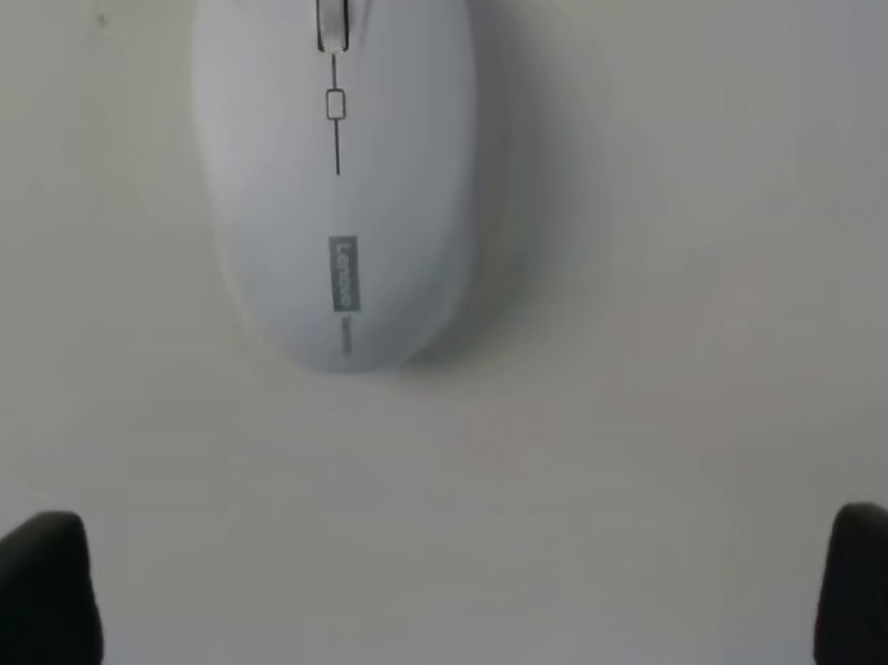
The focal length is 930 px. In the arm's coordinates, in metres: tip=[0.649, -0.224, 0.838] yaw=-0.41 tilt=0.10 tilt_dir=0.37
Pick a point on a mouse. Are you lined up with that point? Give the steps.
Mouse: at (335, 59)
Spot straight below the gripper: (411, 299)
Gap right in the image ≈ -0.016 m
Gap up in the image ≈ 0.052 m
Image right, in the arm's axes = (cos(yaw), sin(yaw)) = (cos(-0.41), sin(-0.41)) = (0.917, -0.399)
Image up, in the arm's axes = (-sin(yaw), cos(yaw)) = (0.399, 0.917)
Move = gap right × image right + gap up × image up = -0.016 × (0.917, -0.399) + 0.052 × (0.399, 0.917) = (0.006, 0.054) m
Target = tip + move = (0.649, -0.224) + (0.006, 0.054) = (0.655, -0.170) m
Distance to move = √(0.006² + 0.054²) = 0.054 m
Lined up (within 0.02 m)? 0.054 ≥ 0.02, so no
